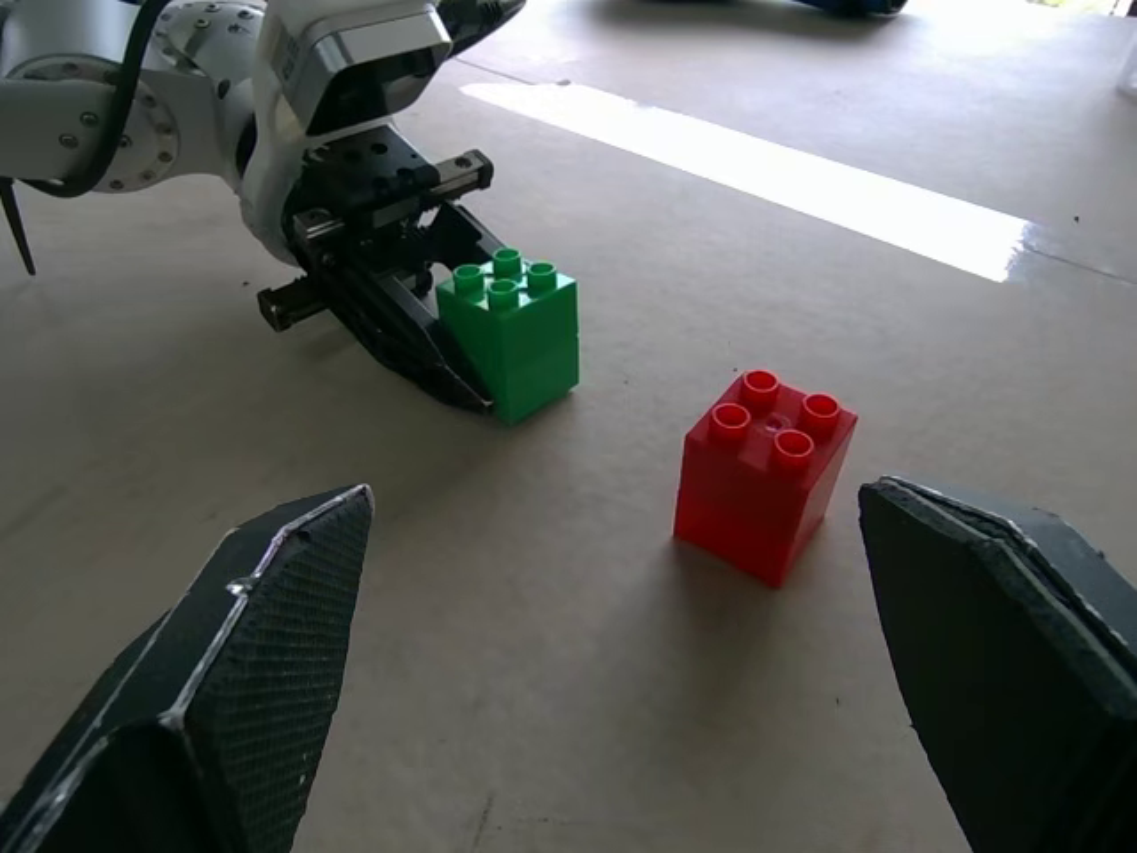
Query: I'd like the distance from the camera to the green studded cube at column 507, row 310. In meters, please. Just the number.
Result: 0.205
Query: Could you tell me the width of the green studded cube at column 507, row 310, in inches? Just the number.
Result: 1.5
